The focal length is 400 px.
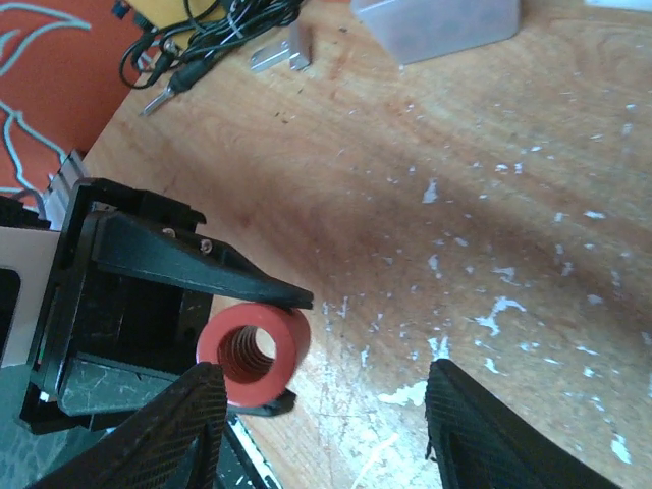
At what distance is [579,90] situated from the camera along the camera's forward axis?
0.253 m

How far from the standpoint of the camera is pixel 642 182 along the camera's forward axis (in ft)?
0.726

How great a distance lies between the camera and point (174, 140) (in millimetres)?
473

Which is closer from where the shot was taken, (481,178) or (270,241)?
(481,178)

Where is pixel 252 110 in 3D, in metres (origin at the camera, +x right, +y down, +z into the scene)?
(-0.074, -0.139, 0.416)

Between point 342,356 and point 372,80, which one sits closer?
point 342,356

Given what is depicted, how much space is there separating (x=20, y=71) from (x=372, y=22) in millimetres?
504

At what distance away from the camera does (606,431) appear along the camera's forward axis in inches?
7.83

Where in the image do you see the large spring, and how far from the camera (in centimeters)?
(253,351), 13.4 centimeters

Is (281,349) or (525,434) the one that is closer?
(525,434)

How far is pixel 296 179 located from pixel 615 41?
0.246 m

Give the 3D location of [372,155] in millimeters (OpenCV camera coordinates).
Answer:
(40, -71, 322)

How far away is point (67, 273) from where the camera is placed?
5.96 inches

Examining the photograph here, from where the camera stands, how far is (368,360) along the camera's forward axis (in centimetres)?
27.4

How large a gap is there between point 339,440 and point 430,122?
0.240 metres

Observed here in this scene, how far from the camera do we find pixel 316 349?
0.297 metres

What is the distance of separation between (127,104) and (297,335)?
1.848 feet

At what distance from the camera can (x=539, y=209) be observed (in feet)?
0.805
